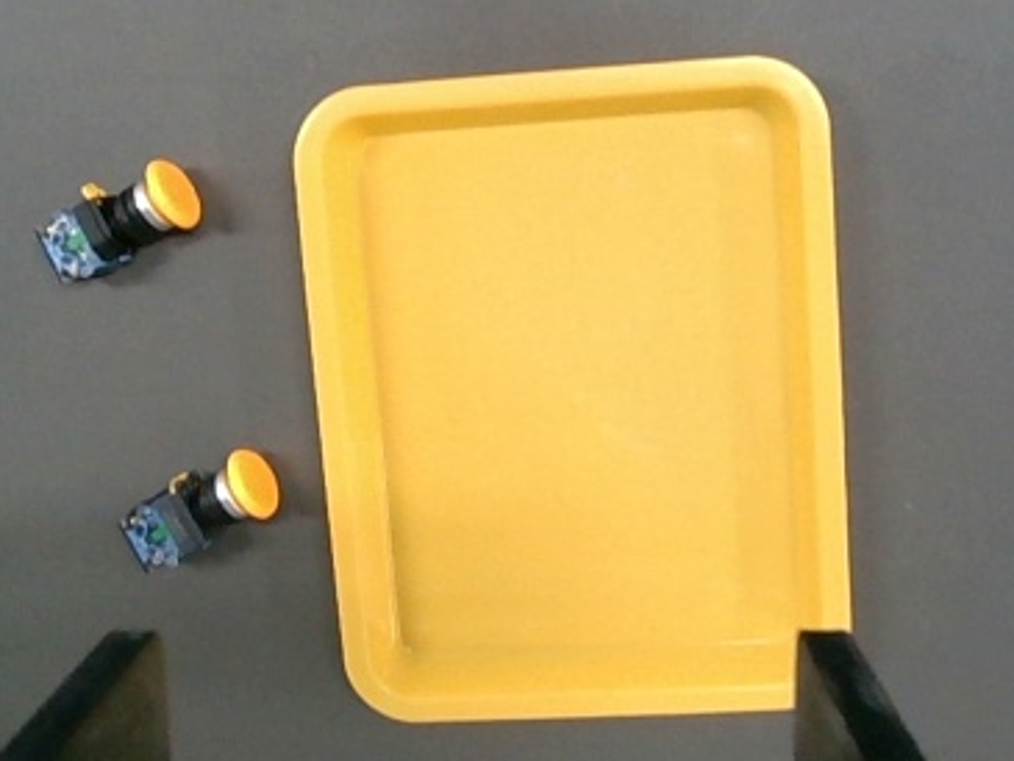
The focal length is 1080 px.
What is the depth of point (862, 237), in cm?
55.2
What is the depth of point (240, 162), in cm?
57.5
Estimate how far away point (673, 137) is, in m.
0.551
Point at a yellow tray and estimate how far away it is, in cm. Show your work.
Position in the image: (573, 270)
Endpoints: (557, 73), (599, 713)
Span in pixels = √((599 - 557)² + (713 - 73)²) = 641 px
Physical span ≈ 32.9 cm
Distance from the camera = focal length · physical span / span in pixels = 1080 · 32.9 / 641 = 55.4 cm
